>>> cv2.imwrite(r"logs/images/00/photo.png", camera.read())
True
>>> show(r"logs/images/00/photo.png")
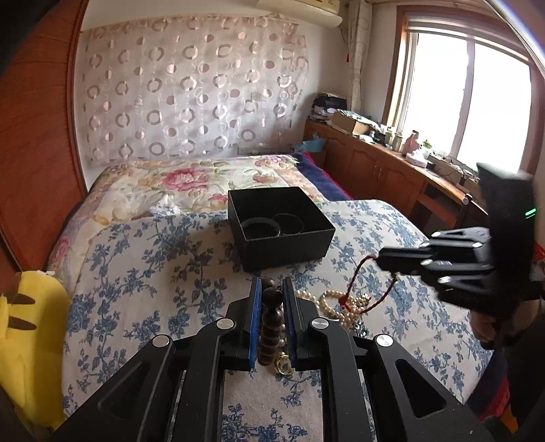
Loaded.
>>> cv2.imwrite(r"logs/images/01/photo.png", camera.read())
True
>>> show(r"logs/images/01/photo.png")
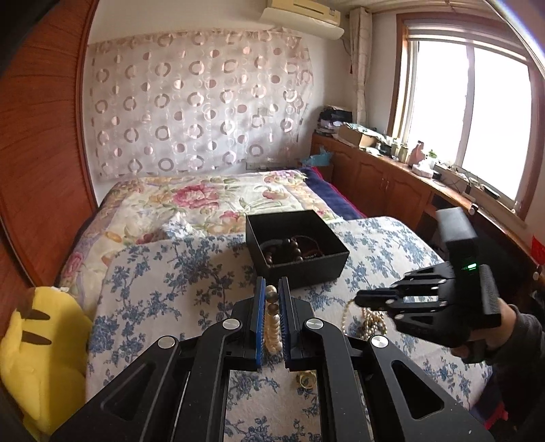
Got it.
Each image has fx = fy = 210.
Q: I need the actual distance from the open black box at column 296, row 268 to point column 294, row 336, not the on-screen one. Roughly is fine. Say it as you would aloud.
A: Twenty centimetres
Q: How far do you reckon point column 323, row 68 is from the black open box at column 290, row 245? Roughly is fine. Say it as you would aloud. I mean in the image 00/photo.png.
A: Two hundred forty-two centimetres
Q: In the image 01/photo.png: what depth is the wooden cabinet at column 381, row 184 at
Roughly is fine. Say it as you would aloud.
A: One hundred forty-seven centimetres
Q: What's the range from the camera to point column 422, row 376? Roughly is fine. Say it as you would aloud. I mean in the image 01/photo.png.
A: Four centimetres
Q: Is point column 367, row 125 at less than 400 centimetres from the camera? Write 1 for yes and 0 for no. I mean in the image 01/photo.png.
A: 1
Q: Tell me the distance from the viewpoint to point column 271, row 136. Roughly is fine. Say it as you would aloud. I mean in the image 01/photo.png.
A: Two hundred three centimetres
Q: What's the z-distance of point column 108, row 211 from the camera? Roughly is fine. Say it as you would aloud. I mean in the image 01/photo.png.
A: Eighty-four centimetres
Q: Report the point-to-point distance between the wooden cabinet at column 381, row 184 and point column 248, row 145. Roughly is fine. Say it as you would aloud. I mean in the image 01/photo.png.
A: One hundred thirty-four centimetres
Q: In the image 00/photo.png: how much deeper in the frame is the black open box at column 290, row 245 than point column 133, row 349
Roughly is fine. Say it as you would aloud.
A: Eleven centimetres
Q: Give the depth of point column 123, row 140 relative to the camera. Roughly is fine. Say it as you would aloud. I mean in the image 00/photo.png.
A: One hundred fifty centimetres
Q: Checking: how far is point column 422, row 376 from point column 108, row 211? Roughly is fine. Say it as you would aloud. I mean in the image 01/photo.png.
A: One hundred twenty-one centimetres
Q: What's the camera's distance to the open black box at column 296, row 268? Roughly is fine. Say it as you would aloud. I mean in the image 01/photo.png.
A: Twenty-seven centimetres
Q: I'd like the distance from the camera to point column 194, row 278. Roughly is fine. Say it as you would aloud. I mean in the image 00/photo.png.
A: Twenty-five centimetres
